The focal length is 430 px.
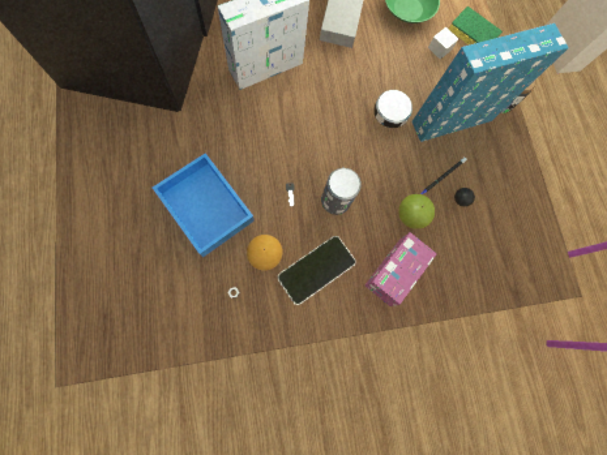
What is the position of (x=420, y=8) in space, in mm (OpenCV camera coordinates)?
(302, -563, 1067)

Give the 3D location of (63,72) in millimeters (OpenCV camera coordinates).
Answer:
(-498, -323, 882)

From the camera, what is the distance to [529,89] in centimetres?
92.0

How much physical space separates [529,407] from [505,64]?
1.513 metres

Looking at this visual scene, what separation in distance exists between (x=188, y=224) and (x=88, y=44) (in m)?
0.384

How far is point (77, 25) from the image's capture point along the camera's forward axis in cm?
71.0

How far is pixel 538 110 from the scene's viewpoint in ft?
6.669

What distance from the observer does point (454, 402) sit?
67.52 inches

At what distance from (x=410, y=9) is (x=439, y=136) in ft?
1.163

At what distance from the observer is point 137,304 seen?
868 millimetres

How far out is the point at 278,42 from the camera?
88.6 centimetres

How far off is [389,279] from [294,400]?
1.031 metres

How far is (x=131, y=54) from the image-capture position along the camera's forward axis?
76.5 centimetres

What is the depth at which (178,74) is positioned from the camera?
0.894 m

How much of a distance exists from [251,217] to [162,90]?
1.052 feet

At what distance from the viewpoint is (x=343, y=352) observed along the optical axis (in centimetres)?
172.8

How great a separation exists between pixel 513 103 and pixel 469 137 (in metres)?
0.122

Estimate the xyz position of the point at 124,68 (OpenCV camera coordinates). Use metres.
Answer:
(-0.346, -0.308, 0.819)
